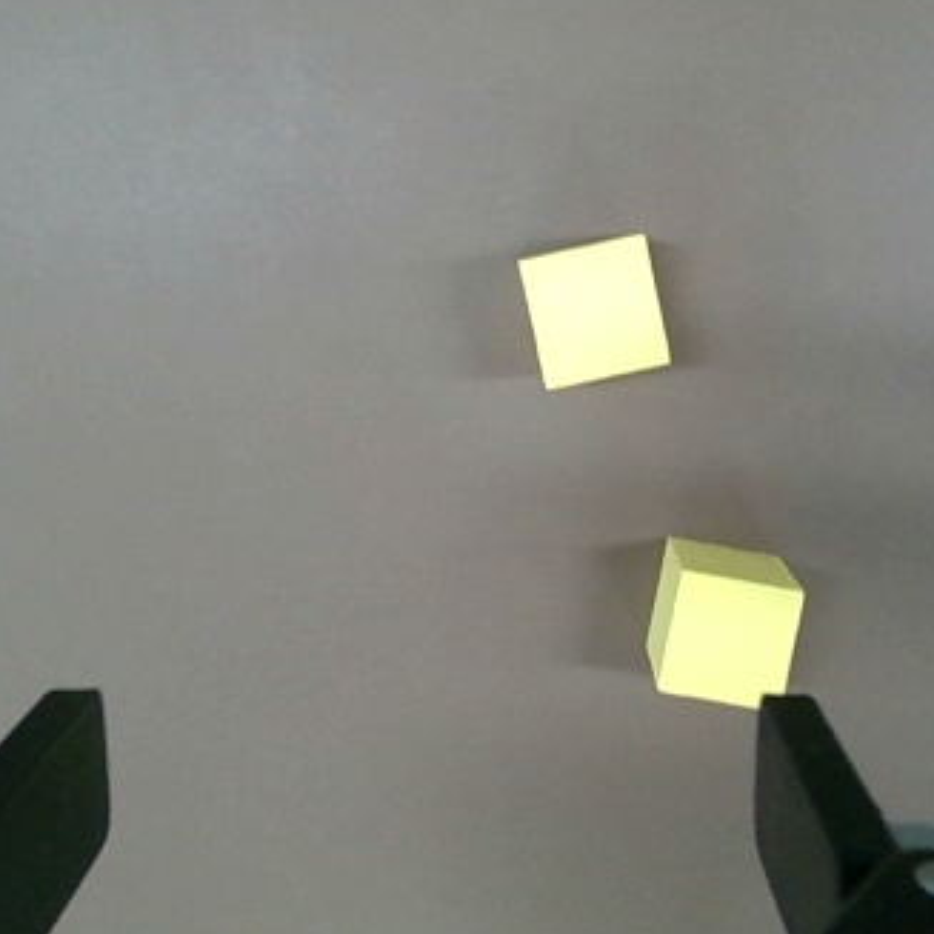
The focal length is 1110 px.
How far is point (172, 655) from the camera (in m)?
0.60
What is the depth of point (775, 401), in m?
0.58
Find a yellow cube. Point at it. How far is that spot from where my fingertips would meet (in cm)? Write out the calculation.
Where the fingertips would meet: at (431, 759), depth ≈ 16.4 cm
Yellow cube: at (729, 601), depth ≈ 53.5 cm
Forward = object depth - fingertip depth = 53.5 - 16.4 = 37.1 cm
Right of the fingertips ≈ 12.1 cm
Down from the fingertips ≈ 6.4 cm
Total distance = √(forward² + right² + down²) = √(37.1² + 12.1² + 6.4²) = 39.5 cm
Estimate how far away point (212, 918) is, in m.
0.61
